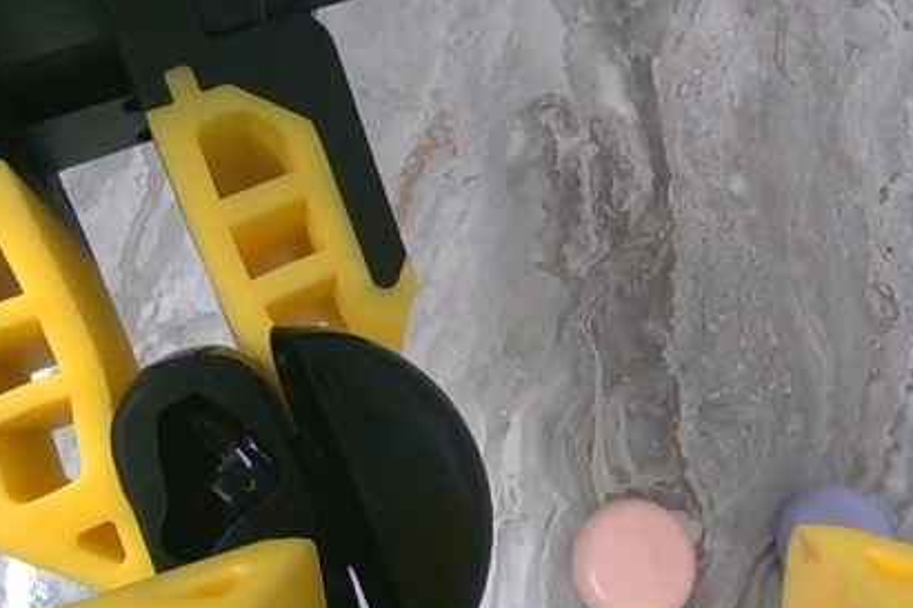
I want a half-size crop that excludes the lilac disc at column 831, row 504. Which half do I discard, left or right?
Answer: right
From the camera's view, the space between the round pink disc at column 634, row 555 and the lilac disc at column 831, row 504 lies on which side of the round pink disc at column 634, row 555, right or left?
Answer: right
